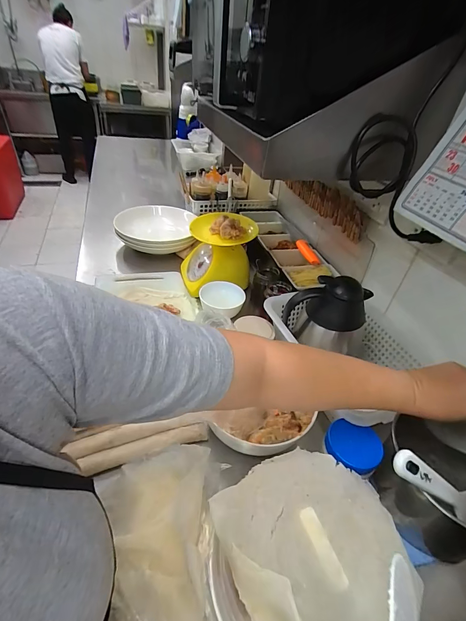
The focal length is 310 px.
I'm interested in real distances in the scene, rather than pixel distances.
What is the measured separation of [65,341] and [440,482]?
0.418 meters

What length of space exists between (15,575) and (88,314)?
0.137 meters

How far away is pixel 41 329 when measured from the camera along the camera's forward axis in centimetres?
16.8

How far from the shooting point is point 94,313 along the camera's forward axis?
7.58 inches

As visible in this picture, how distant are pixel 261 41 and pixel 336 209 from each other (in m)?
0.410

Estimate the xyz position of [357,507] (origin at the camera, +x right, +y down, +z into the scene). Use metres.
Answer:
(0.132, 0.210, 0.328)

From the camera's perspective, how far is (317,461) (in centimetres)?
35.7

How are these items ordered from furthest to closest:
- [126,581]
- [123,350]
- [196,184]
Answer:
[196,184] → [126,581] → [123,350]

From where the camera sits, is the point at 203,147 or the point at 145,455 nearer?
the point at 145,455

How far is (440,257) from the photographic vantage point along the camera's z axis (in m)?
0.536

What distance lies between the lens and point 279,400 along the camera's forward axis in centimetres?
30.4

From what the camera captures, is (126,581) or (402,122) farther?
(402,122)

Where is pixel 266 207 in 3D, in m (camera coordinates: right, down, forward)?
(0.116, -0.360, 1.078)

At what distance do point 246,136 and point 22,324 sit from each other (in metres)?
0.494

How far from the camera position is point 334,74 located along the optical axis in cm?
48.4

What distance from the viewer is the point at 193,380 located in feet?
0.779

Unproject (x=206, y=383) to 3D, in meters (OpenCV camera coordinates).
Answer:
(-0.021, 0.059, 0.248)

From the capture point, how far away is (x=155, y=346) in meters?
0.220

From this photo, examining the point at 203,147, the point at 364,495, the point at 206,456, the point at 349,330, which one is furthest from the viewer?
the point at 203,147

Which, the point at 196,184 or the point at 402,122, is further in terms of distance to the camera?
the point at 196,184

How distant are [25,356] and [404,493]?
19.34 inches

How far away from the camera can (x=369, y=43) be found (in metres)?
0.483

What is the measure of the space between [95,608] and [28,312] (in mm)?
188
